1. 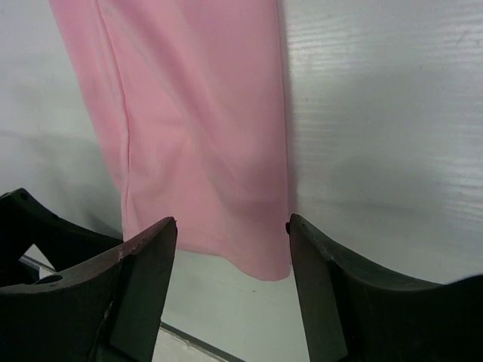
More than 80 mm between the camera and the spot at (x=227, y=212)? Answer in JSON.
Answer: {"value": true}
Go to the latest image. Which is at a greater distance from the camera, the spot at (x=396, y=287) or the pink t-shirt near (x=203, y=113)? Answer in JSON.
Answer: {"value": "pink t-shirt near (x=203, y=113)"}
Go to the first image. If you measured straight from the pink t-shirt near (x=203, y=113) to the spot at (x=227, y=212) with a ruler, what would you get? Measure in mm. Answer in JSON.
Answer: {"value_mm": 68}
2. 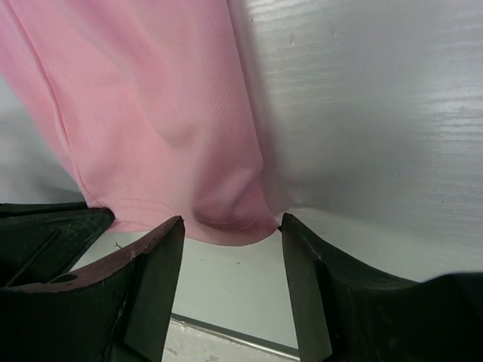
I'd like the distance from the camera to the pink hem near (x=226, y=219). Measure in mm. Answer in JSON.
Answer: {"value_mm": 164}
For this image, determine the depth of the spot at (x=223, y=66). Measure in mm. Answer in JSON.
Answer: {"value_mm": 132}
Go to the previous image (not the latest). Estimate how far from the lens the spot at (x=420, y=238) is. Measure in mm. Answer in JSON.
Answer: {"value_mm": 157}
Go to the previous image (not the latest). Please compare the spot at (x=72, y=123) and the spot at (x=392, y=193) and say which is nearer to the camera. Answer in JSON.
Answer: {"value": "spot at (x=392, y=193)"}
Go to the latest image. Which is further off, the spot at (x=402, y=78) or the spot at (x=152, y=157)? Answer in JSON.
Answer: {"value": "spot at (x=152, y=157)"}
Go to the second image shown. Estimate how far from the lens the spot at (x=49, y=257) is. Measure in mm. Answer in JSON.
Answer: {"value_mm": 211}
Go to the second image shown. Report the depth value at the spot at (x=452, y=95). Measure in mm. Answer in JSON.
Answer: {"value_mm": 109}
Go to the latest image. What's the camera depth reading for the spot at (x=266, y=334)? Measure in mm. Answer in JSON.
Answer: {"value_mm": 229}
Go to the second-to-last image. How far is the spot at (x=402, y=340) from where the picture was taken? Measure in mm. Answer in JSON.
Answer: {"value_mm": 50}
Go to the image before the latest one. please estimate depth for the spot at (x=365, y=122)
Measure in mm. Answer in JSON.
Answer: {"value_mm": 154}
